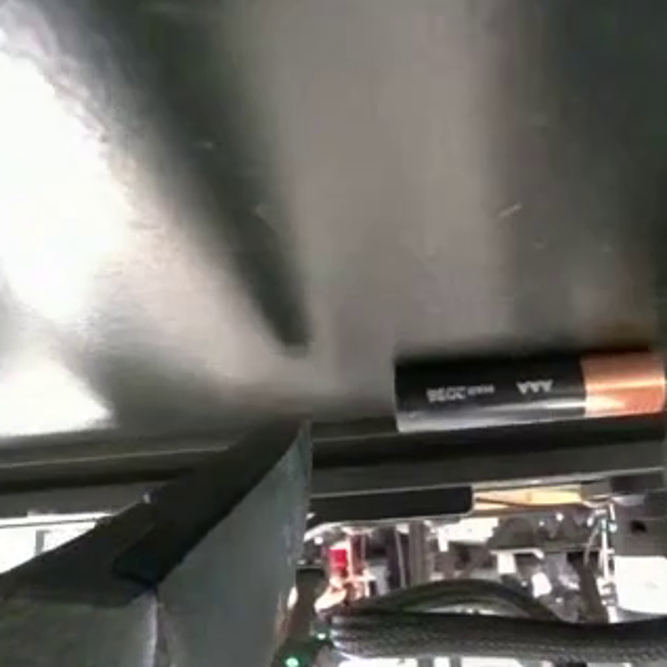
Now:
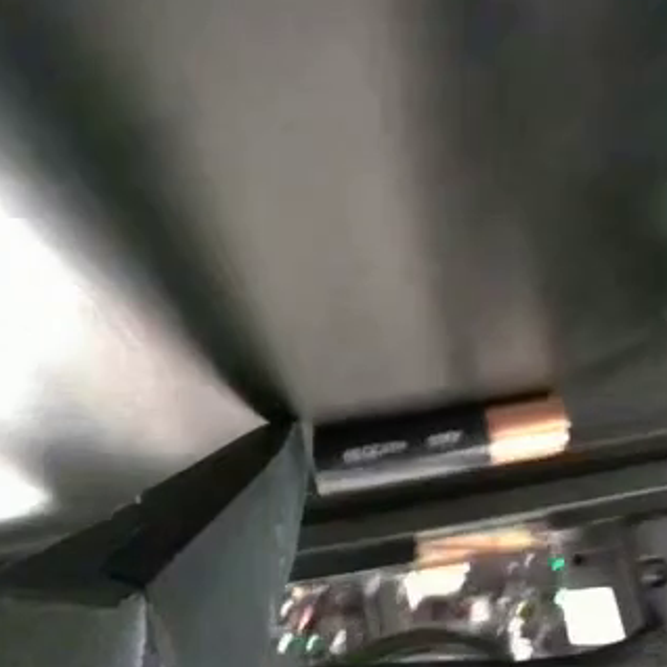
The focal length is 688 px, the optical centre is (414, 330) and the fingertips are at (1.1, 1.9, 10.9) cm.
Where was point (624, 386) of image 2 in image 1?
out of view
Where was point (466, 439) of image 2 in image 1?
[558, 389]
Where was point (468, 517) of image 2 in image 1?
[532, 472]
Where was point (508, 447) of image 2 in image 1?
[603, 401]
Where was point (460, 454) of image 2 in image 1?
[550, 404]
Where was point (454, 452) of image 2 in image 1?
[543, 401]
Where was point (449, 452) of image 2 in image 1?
[539, 401]
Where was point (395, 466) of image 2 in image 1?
[479, 411]
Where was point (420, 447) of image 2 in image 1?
[508, 393]
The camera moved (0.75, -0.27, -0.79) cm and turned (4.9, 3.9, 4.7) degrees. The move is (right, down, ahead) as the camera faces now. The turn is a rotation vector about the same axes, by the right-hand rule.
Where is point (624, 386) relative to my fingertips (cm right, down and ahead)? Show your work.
In image 1: out of view, so can't triangulate
Depth ~ 12.6 cm
Right of the camera = (x - centre x) * depth / focal length = (624 - 414) * 12.6 / 688 = 3.8 cm
Down from the camera = (y - centre y) * depth / focal length = (386 - 330) * 12.6 / 688 = 1.0 cm
From the fingertips = (right, down, depth) - fingertips = (3.8, 1.0, 12.6) - (1.1, 1.9, 10.9) = (2.7, -0.9, 1.7) cm
Is that point where the fingertips would close? no
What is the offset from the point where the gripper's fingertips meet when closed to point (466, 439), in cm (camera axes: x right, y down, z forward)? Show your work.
In image 1: (558, 389)
Lens distortion: small
Corrected for the turn = (558, 389) rotated by (-4.9, -3.9, -4.7) degrees = (518, 438)
Parallax in x = 518 - 466 = 52 px
Pixels from centre = 518 - 414 = 104 px
Depth = (focal length * move right - pixels from centre * move ahead) / parallax = (688 * 0.75 - 104 * (-0.79)) / 52 = (516 - (-82.16)) / 52 = 598.16 / 52 = 11.5 cm
Right of the camera = (x - centre x) * depth / focal length = (466 - 414) * 11.5 / 688 = 0.9 cm
Down from the camera = (y - centre y) * depth / focal length = (439 - 330) * 11.5 / 688 = 1.8 cm
From the fingertips = (right, down, depth) - fingertips = (0.9, 1.8, 11.5) - (1.1, 1.9, 10.9) = (-0.2, -0.1, 0.6) cm
Is that point where the fingertips would close? maybe
